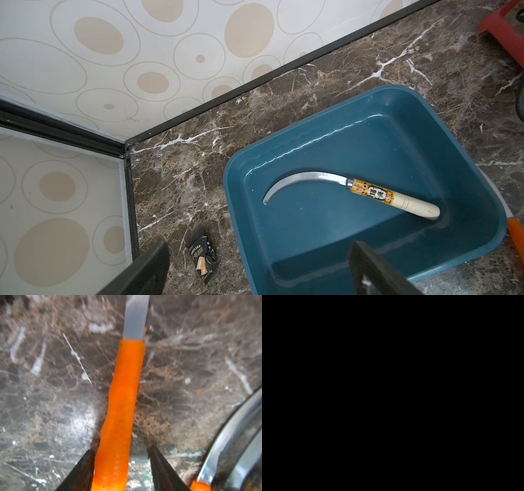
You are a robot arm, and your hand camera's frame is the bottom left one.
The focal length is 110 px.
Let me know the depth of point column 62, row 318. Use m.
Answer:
Looks like 0.066 m.
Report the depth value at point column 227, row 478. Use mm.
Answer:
The depth is 97 mm.
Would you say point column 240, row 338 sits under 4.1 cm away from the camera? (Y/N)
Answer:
N.
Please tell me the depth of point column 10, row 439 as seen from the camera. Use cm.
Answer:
It's about 8.9 cm away.
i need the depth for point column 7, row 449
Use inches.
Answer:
Point column 7, row 449 sits about 3.6 in away.
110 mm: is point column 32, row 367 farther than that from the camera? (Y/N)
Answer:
N.
